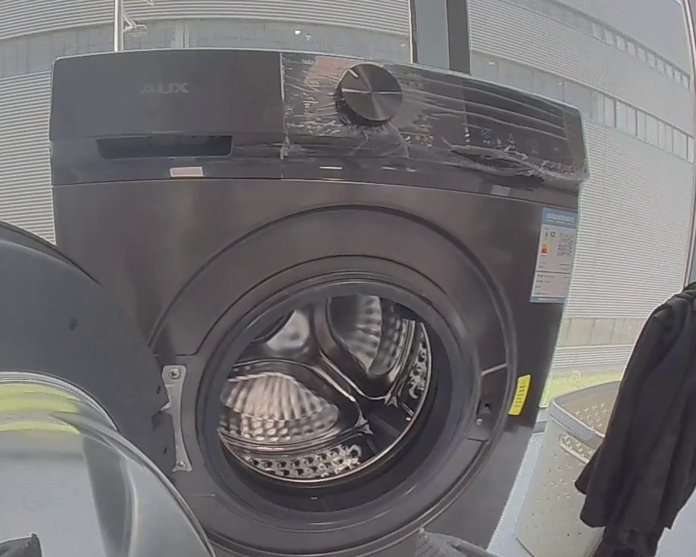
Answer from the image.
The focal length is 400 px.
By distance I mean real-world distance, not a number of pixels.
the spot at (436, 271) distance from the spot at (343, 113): 0.193 m
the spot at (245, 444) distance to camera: 0.600 m
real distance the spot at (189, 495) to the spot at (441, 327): 0.358 m
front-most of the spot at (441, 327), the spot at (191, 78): The spot at (191, 78)
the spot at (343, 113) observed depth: 0.379 m
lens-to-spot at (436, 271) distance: 0.459 m
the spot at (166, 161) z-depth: 0.338 m
